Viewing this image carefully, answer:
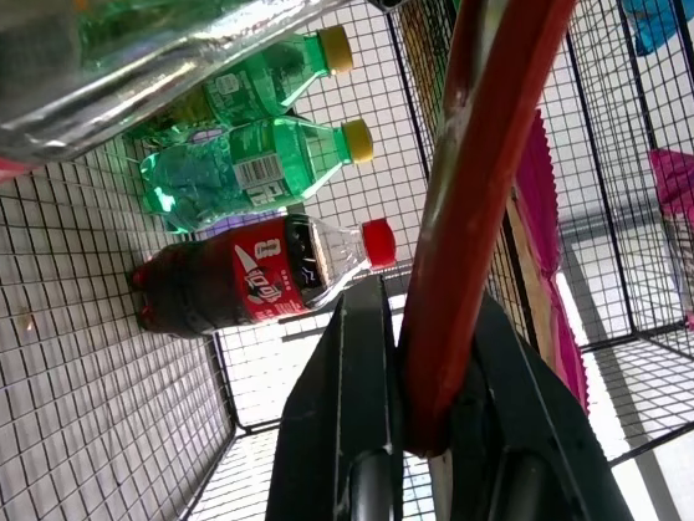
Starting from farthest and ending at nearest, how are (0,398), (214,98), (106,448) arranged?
(214,98)
(106,448)
(0,398)

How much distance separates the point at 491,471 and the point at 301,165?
0.289m

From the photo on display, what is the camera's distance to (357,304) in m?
0.082

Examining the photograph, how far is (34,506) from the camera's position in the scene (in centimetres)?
18.3

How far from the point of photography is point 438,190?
0.197 feet

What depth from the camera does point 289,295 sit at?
0.937ft

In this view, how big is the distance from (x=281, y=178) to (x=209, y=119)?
0.067 metres

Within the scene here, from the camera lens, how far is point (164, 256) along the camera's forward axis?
307 mm

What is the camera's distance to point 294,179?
327 millimetres

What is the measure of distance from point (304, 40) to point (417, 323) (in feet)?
1.060

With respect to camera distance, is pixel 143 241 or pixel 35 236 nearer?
pixel 35 236

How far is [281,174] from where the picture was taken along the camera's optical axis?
324 mm

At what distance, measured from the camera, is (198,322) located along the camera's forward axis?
29.1 centimetres

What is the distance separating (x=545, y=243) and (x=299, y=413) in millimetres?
152

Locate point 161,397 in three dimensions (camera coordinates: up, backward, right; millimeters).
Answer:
(-83, -300, -113)

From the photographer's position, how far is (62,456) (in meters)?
0.202

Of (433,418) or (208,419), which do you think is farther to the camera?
(208,419)

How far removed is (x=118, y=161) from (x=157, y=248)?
6.5 cm

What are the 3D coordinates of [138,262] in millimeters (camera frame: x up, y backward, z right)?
(-1, -314, -133)

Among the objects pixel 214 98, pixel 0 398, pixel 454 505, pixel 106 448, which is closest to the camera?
pixel 454 505

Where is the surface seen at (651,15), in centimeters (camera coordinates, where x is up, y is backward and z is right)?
(17.5, -33.4, 21.7)

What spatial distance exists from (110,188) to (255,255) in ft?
0.326
